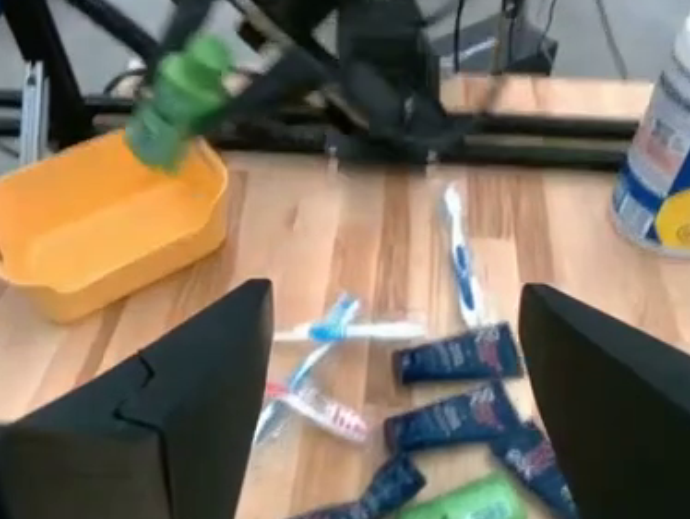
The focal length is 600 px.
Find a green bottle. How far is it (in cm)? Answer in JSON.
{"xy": [189, 93], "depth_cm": 31.3}
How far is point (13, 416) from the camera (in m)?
0.47
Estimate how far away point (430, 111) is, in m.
0.66
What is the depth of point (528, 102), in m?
0.73
